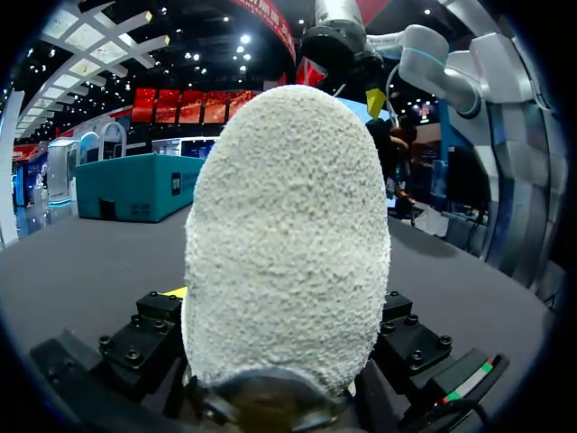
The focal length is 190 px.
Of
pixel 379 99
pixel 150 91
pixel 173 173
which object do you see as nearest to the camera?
pixel 379 99

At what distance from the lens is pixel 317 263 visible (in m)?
0.044

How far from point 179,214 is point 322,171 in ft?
1.461

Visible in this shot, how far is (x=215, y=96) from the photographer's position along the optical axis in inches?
185.38

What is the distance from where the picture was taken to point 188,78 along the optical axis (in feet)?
13.525

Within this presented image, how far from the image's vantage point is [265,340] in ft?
0.134

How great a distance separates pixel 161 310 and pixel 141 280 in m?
0.133

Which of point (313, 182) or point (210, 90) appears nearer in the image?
point (313, 182)

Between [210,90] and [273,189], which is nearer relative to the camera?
[273,189]

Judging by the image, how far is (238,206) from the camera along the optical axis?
4.6 cm

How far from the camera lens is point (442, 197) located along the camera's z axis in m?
1.643

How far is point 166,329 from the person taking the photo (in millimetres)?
53

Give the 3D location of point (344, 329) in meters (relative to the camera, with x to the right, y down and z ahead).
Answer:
(0.017, 0.030, 0.043)

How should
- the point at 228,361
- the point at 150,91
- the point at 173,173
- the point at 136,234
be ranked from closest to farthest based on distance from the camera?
the point at 228,361 < the point at 136,234 < the point at 173,173 < the point at 150,91

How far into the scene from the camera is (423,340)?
4.4cm

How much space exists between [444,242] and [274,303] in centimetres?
44.1

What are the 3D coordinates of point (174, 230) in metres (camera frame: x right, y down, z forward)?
(-0.195, 0.026, 0.306)

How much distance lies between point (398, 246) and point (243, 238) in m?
0.326

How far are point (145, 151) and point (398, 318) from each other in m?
6.138

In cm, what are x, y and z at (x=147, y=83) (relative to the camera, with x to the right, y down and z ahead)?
(-408.4, -400.9, 359.2)

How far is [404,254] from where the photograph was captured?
254 millimetres

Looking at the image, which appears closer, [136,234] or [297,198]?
[297,198]

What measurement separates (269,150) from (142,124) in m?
6.320
